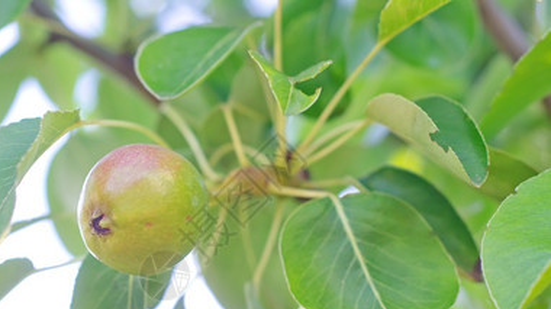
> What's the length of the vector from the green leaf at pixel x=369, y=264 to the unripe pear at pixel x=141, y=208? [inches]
2.7 inches
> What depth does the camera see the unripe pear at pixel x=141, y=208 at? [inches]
Roughly 13.3 inches from the viewpoint.
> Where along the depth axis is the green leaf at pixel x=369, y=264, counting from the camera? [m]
It's roughly 0.357 metres from the lens.
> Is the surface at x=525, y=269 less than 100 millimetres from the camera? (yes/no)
no
